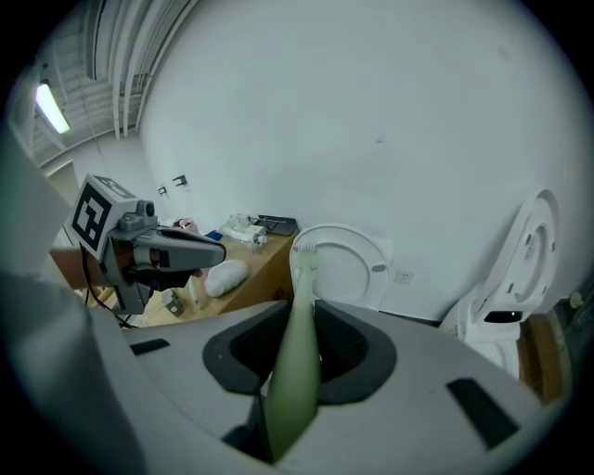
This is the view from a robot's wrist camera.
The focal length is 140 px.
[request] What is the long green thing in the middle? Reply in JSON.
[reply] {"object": "brush"}
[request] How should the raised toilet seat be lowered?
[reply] Hold it by the edge and lower it slowly so it doesn't slam.
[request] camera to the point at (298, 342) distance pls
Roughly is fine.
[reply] Seen from the camera, the point at (298, 342) lies at a depth of 0.08m.
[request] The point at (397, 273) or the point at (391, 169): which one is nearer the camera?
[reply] Of the point at (397, 273) and the point at (391, 169), the shallower in depth is the point at (391, 169).
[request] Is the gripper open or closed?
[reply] Closed on a green handle
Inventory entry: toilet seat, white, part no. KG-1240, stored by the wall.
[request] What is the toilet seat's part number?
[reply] The toilet seat's part number is KG-1240.
